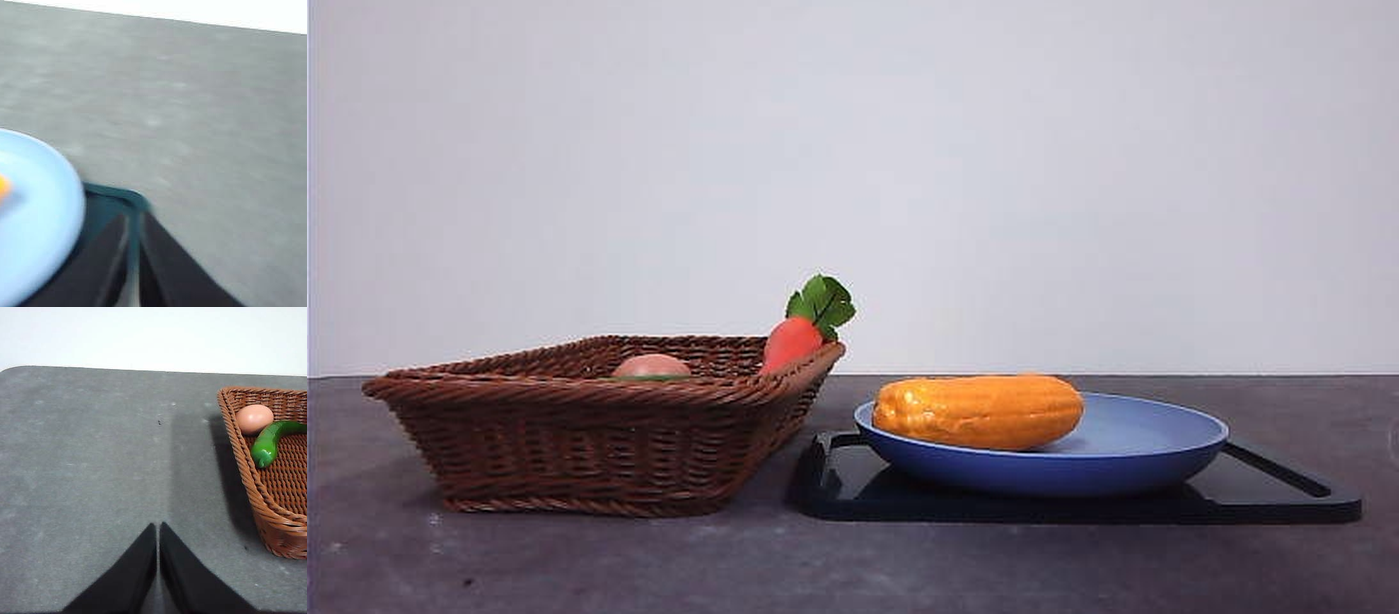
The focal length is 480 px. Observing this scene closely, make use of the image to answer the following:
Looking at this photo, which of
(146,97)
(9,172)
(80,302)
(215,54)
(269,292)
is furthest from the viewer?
(215,54)

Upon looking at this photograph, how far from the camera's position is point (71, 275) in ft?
0.291

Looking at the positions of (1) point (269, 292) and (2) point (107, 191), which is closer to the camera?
(1) point (269, 292)

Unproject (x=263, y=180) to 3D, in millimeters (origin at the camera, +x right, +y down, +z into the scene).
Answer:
(95, 23, 420)

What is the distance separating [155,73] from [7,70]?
173 millimetres

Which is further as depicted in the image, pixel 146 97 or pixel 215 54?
pixel 215 54

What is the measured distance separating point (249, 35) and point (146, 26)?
14.4cm

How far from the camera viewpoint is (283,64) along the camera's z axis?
59.3 cm

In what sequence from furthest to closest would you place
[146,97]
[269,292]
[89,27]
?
[89,27] > [146,97] > [269,292]

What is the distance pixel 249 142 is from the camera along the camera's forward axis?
462 millimetres

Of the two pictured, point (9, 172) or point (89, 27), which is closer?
point (9, 172)

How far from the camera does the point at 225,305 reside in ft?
0.261

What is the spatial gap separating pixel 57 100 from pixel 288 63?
0.293 metres

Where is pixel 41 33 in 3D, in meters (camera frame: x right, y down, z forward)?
(-0.152, -0.164, 0.633)

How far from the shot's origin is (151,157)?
436 mm

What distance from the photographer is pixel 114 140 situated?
452 millimetres

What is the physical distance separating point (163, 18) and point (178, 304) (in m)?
0.652

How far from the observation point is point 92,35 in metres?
0.634

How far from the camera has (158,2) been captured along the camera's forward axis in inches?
26.59

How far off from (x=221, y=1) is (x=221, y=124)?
0.256 metres

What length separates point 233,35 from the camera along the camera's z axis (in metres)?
0.656

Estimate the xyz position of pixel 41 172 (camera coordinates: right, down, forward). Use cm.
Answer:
(-9.0, 1.6, 38.1)

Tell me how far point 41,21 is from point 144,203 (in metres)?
0.396
